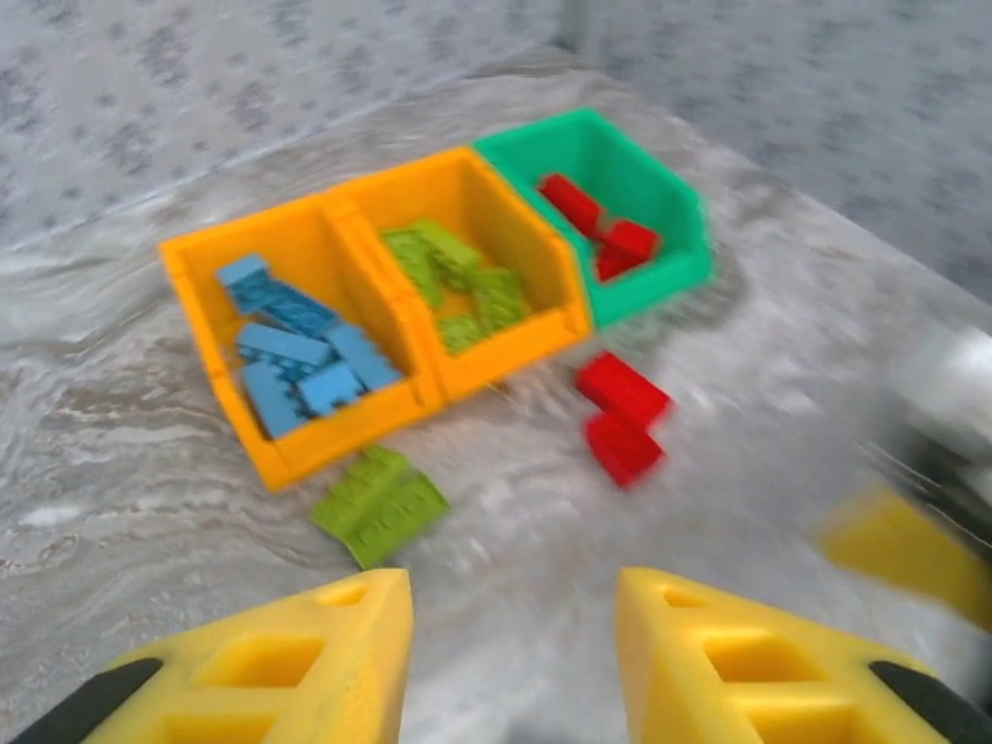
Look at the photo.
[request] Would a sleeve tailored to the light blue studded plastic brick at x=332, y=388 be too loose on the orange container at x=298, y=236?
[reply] No.
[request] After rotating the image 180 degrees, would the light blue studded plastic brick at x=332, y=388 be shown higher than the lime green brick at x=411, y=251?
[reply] Yes.
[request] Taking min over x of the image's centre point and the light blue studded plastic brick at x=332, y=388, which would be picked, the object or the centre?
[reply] The object.
